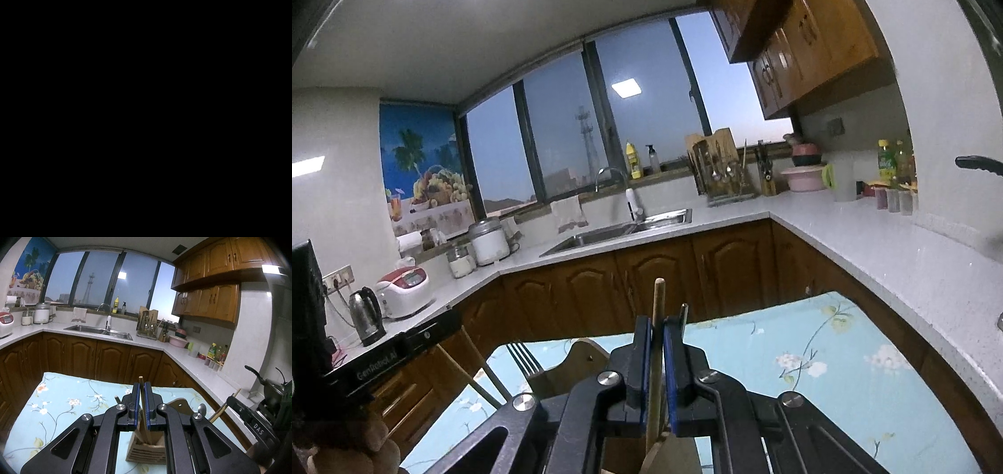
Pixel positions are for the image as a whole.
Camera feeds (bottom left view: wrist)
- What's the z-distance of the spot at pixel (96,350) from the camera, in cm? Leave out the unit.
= 111.1
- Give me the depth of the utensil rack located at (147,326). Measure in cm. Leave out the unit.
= 147.9
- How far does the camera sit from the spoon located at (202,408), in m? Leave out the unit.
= 0.211
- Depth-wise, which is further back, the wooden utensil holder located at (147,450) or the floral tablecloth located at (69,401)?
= floral tablecloth
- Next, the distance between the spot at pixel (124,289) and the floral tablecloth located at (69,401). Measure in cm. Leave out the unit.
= 177.7
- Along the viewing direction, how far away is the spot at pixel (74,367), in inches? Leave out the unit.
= 44.2
